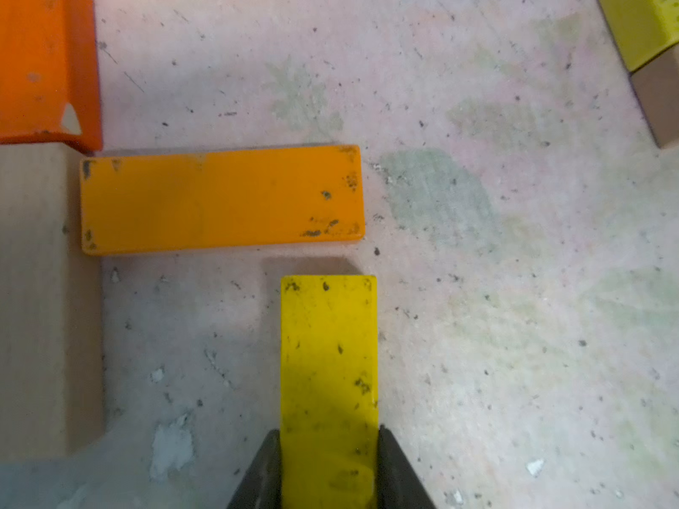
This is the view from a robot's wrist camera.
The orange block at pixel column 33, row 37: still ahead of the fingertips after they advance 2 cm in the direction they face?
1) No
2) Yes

2

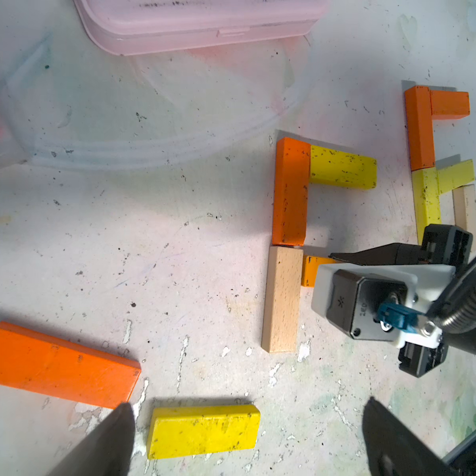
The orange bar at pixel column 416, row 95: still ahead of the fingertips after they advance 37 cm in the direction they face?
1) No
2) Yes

1

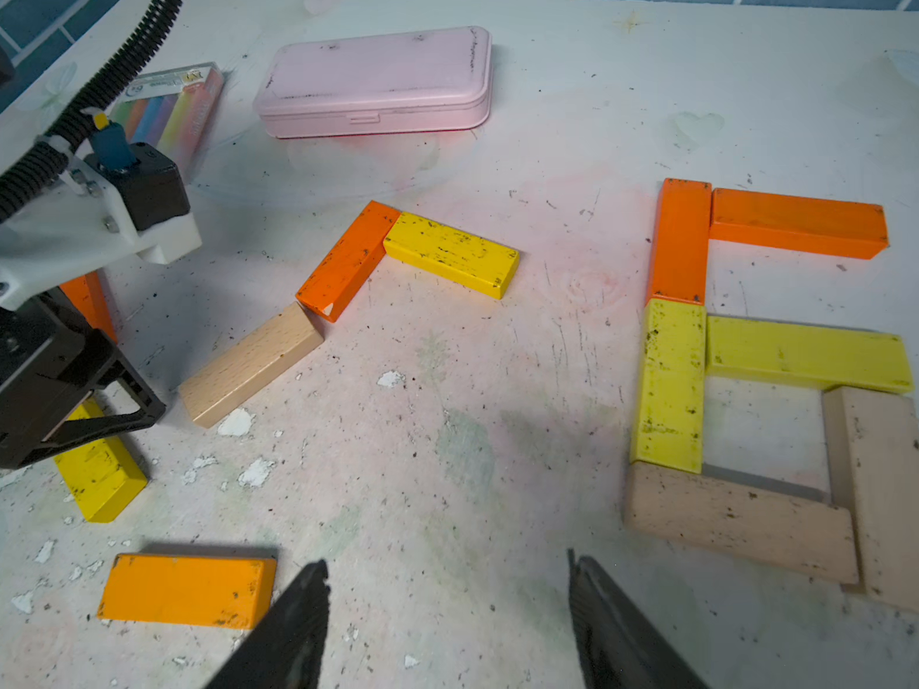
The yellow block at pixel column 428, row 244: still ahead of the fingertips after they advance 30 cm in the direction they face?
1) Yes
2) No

2

